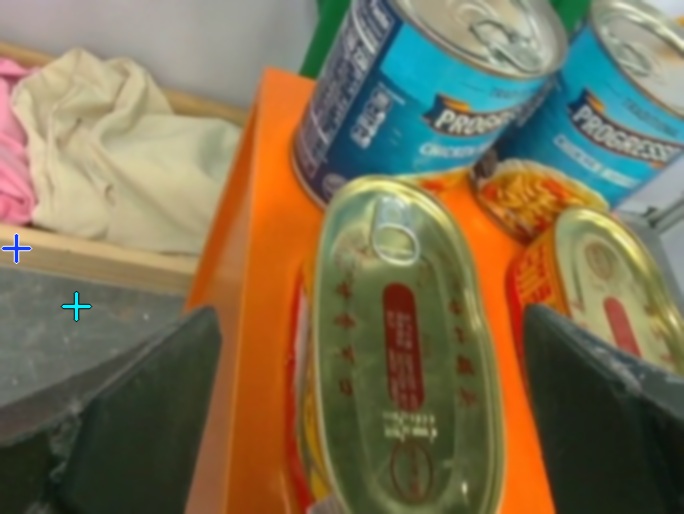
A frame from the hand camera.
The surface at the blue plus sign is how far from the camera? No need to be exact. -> approximately 53 centimeters
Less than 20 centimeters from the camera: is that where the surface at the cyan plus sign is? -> no
